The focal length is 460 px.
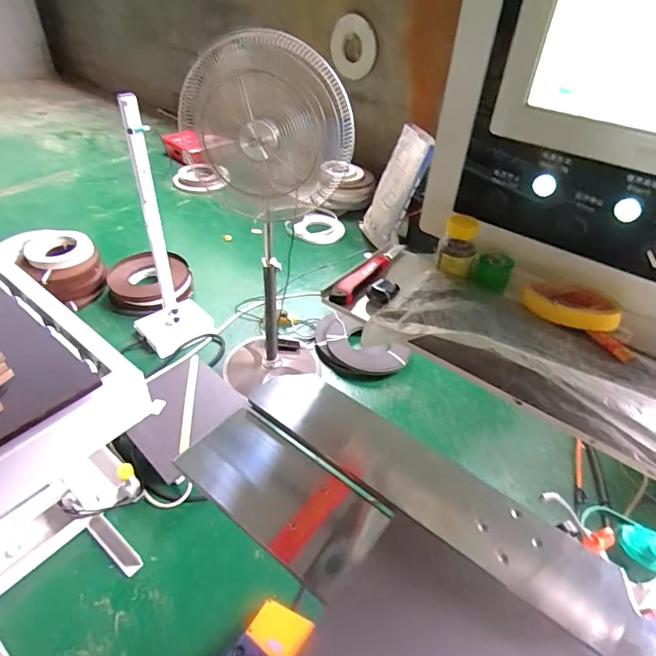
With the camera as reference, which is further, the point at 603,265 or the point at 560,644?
the point at 603,265

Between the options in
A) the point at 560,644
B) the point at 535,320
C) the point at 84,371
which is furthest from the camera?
the point at 84,371

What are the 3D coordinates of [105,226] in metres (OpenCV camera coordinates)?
(-1.261, -0.577, 2.600)

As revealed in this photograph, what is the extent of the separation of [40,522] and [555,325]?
155.1 centimetres

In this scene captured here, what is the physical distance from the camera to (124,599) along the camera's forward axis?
52.55 inches

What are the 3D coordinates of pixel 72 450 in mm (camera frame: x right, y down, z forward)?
(-524, 251, 941)

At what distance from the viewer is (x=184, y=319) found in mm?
2107

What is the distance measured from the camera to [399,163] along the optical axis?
8.862ft

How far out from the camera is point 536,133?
0.66 meters

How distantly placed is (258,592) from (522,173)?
130.6 cm

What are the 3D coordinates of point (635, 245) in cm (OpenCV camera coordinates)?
(42.5, -11.4, 63.2)

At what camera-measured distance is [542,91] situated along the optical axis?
62.3 cm

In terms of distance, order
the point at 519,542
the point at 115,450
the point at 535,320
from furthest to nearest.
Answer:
the point at 115,450 → the point at 535,320 → the point at 519,542

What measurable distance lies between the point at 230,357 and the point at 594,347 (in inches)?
65.25

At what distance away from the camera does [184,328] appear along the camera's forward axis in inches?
82.38

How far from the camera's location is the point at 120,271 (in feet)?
7.19

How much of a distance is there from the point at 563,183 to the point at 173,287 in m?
1.85

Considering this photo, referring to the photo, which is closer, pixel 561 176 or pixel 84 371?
pixel 561 176

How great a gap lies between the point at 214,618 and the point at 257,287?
150.5 centimetres

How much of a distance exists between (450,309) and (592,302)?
195 mm

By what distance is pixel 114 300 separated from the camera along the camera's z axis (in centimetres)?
213.0

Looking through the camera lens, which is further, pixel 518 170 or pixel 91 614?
pixel 91 614

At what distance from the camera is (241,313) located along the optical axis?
2.22m
